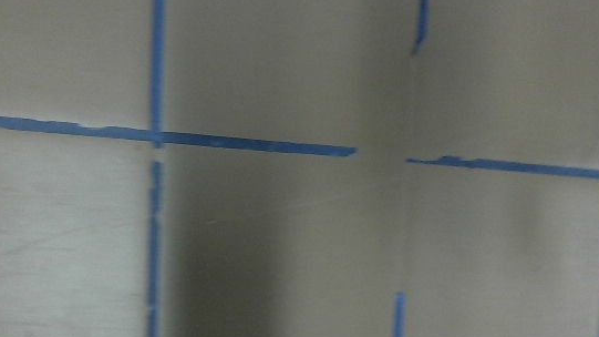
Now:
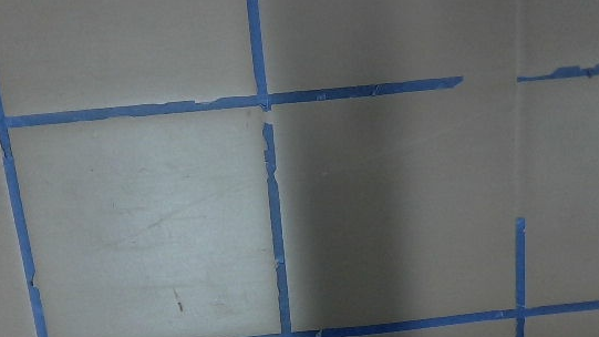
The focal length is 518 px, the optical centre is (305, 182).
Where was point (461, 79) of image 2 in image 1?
[354, 150]
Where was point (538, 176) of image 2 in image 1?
[421, 252]
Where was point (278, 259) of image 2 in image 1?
[150, 307]
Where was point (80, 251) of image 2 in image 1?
out of view
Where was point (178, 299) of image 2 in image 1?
out of view
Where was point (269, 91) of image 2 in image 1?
[163, 128]
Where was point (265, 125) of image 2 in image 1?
[154, 162]
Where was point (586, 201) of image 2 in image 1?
[463, 281]
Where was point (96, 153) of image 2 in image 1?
out of view
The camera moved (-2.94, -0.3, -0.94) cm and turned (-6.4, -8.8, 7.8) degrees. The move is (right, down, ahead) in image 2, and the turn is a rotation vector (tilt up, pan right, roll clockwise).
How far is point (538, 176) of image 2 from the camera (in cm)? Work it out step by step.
Same point in image 1: (421, 252)
Lens distortion: small
Corrected for the turn = (421, 252) rotated by (6.4, 8.8, -7.8) degrees = (512, 173)
Shift in x = 512 - 538 = -26 px
Pixels from centre = 512 - 305 = 207 px
Depth = (focal length × move right - pixels from centre × move ahead) / shift = (518 × (-2.94) - 207 × (-0.94)) / (-26) = (-1522.92 - (-194.58)) / (-26) = -1328.34 / (-26) = 51.1 cm
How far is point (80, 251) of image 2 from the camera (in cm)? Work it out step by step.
Same point in image 1: out of view, so can't triangulate
Estimated depth ≈ 50.2 cm
